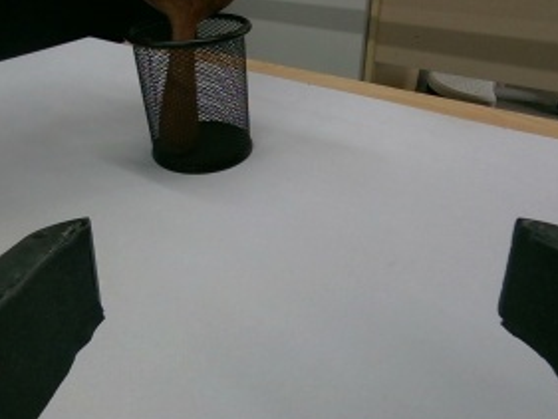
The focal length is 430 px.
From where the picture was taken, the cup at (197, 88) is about 29.6 centimeters away.
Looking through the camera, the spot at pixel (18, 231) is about 26.9 centimeters away.
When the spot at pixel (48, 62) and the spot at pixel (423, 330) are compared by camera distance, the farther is the spot at pixel (48, 62).
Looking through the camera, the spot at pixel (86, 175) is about 32.6 centimeters away.
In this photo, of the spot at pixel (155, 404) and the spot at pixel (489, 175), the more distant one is the spot at pixel (489, 175).
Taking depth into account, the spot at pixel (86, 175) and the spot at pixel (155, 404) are 20.7 centimeters apart.
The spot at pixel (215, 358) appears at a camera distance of 19.6 centimeters.
